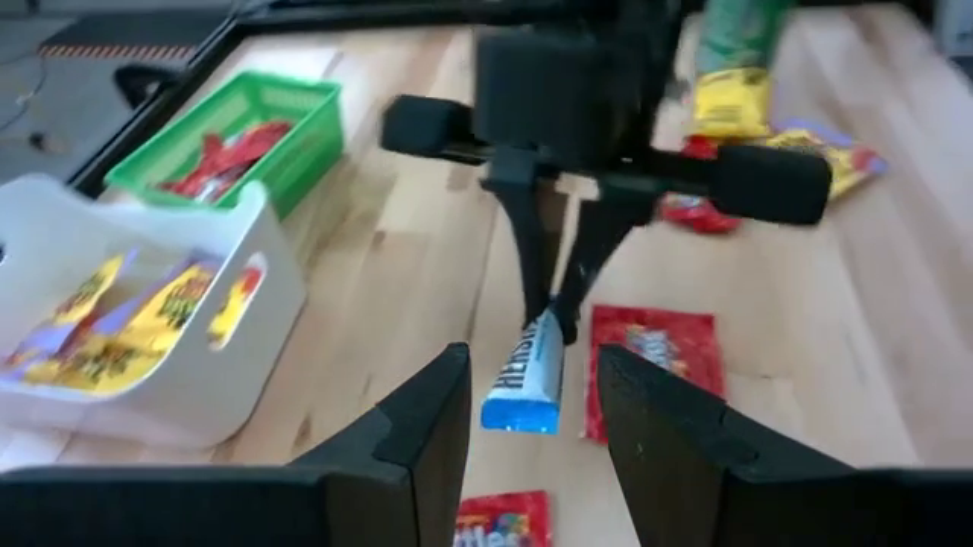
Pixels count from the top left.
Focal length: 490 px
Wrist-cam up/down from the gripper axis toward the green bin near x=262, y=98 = up
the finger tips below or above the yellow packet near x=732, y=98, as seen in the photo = below
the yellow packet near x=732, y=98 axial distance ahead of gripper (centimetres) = 31.3
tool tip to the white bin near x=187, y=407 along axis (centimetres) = 10.4
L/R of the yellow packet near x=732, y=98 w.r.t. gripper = right
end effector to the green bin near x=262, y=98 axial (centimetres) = 36.8
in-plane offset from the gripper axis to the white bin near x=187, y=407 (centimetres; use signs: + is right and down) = [-15.7, 8.4]
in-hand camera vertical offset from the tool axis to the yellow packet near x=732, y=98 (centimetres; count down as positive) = -5.8
